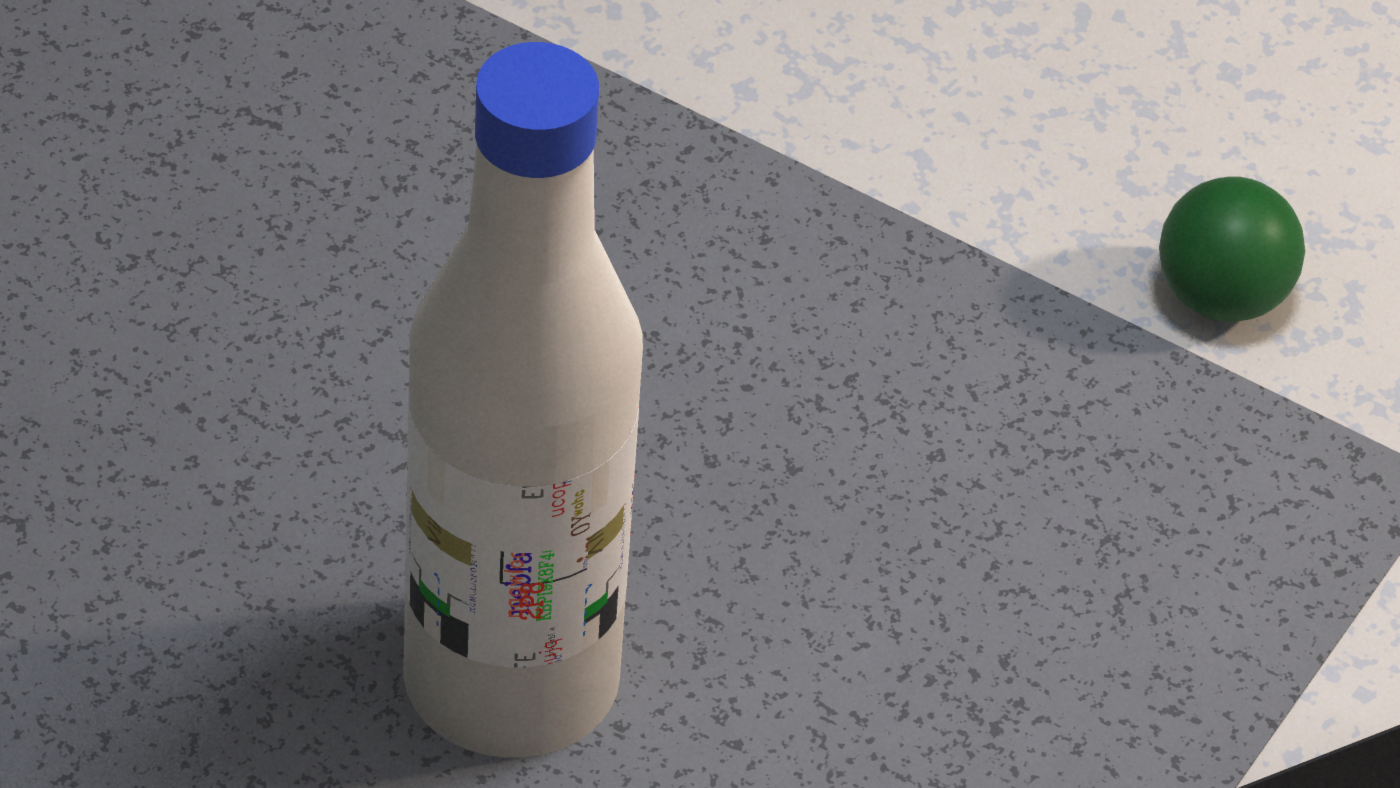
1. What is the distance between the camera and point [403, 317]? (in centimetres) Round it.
About 153 centimeters
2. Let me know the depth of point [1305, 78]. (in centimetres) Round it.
About 162 centimeters
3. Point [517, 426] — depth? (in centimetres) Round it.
About 132 centimeters
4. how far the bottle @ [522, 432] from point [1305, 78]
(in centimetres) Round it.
About 39 centimeters
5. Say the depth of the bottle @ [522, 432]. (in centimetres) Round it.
About 132 centimeters
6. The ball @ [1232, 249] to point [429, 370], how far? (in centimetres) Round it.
About 29 centimeters
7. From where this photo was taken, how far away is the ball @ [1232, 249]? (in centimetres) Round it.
About 152 centimeters
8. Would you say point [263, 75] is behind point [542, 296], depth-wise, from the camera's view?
Yes
